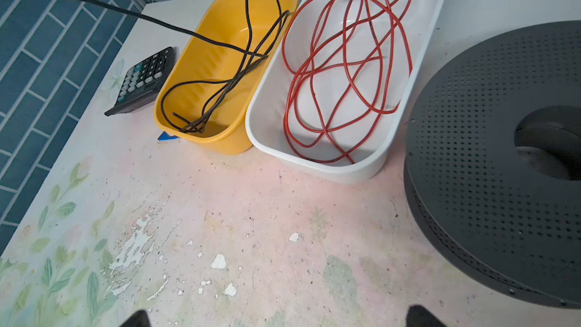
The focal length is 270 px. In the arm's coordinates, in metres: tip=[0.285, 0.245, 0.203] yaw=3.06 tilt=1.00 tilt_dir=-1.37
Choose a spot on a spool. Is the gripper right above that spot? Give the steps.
Spool: pixel (503, 217)
Going straight down, the gripper lands at: (354, 316)
Gap right in the picture ≈ 0.118 m
Gap up in the picture ≈ 0.056 m
Picture right, in the arm's axes = (cos(yaw), sin(yaw)) = (cos(3.06), sin(3.06)) = (-0.997, 0.082)
Picture up, in the arm's axes = (-sin(yaw), cos(yaw)) = (-0.082, -0.997)
Move = gap right · picture right + gap up · picture up = 0.118 · (-0.997, 0.082) + 0.056 · (-0.082, -0.997) = (-0.122, -0.046) m
Target = tip + move = (0.285, 0.245) + (-0.122, -0.046) = (0.163, 0.199) m
Distance to move = √((-0.122)² + (-0.046)²) = 0.130 m
Lined up (within 0.02 m)? 0.130 ≥ 0.02, so no
